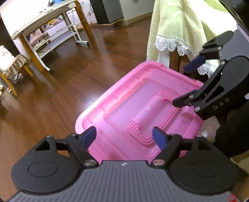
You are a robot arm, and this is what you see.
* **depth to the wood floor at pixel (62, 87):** 34.3 inches
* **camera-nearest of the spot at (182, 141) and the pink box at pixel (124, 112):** the spot at (182, 141)
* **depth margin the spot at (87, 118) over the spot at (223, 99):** 4.8 inches
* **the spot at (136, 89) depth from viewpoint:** 9.1 inches
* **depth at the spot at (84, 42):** 50.0 inches
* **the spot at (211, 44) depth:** 5.5 inches
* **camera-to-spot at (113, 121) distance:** 7.7 inches
